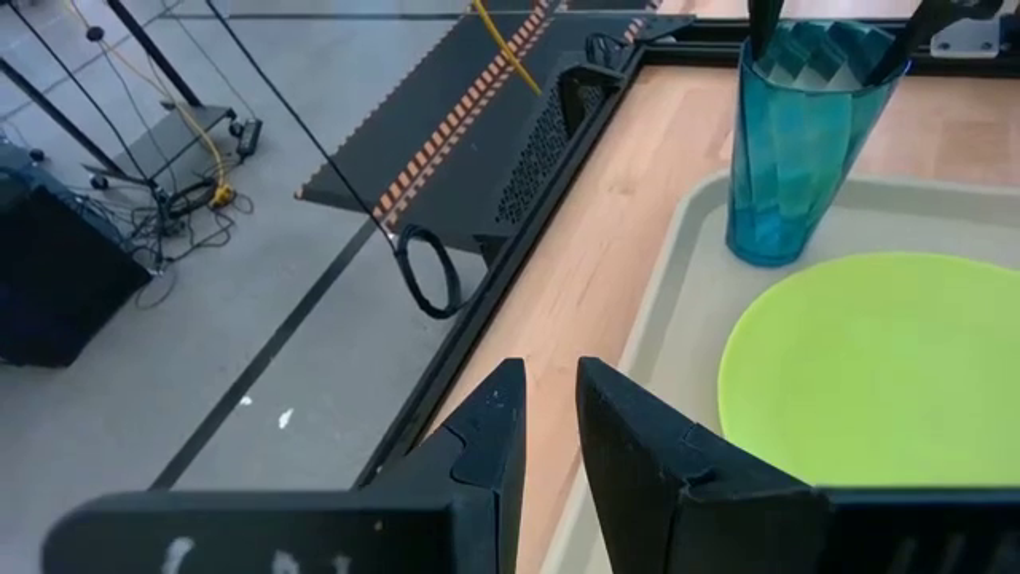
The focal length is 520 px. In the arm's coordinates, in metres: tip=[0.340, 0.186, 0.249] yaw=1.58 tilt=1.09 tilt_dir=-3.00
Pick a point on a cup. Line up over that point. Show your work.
Cup: pixel (808, 109)
Spot straight below the gripper: below the picture
Gap right in the picture ≈ 0.139 m
Gap up in the picture ≈ 0.211 m
Picture right, in the arm's axes = (cos(yaw), sin(yaw)) = (cos(1.58), sin(1.58)) = (-0.009, 1.000)
Picture up, in the arm's axes = (-sin(yaw), cos(yaw)) = (-1.000, -0.009)
Move = gap right * picture right + gap up * picture up = 0.139 * (-0.009, 1.000) + 0.211 * (-1.000, -0.009) = (-0.212, 0.137) m
Goal = tip + move = (0.340, 0.186) + (-0.212, 0.137) = (0.128, 0.323) m
Distance to move = sqrt((-0.212)^2 + 0.137^2) = 0.252 m
Lined up already (within 0.02 m)? 0.252 >= 0.02, so no
